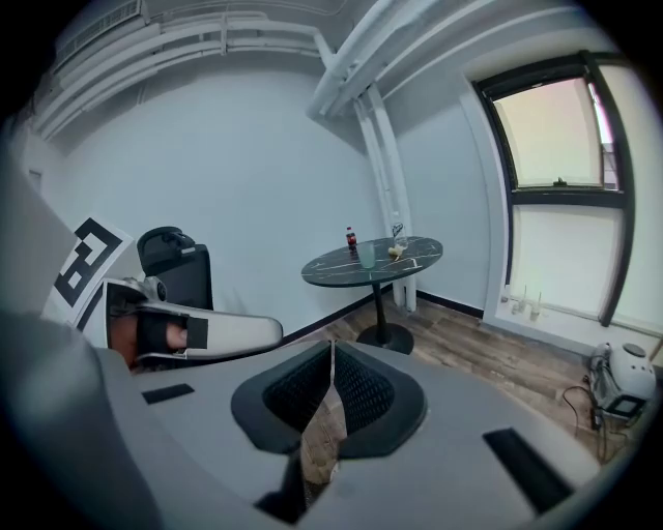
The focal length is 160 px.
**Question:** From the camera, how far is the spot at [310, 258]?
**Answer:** approximately 133.5 centimeters

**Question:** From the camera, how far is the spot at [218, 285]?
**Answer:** approximately 103.7 centimeters

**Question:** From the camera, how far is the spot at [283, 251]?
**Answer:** approximately 122.8 centimeters

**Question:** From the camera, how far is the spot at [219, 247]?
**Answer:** approximately 100.9 centimeters

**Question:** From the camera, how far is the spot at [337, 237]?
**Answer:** approximately 142.0 centimeters

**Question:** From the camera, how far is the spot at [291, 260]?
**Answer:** approximately 126.7 centimeters

